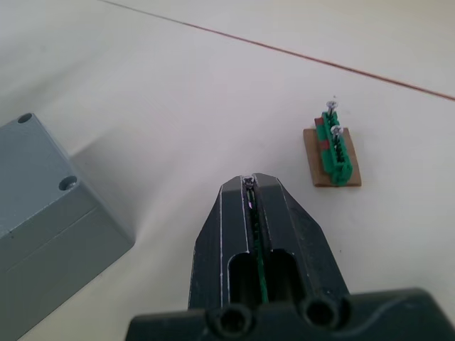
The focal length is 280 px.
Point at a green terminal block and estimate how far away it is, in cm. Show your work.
Position in the image: (337, 163)
Edges: (320, 151), (345, 144)
Apparent span = sqrt((345 - 320)^2 + (151 - 144)^2) = 26 px
Real span: about 1.3 cm
Depth = focal length * real span / apparent span = 280 * 1.3 / 26 = 14.0 cm
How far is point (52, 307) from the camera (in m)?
0.127
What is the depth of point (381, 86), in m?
0.200
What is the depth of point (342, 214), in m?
0.141
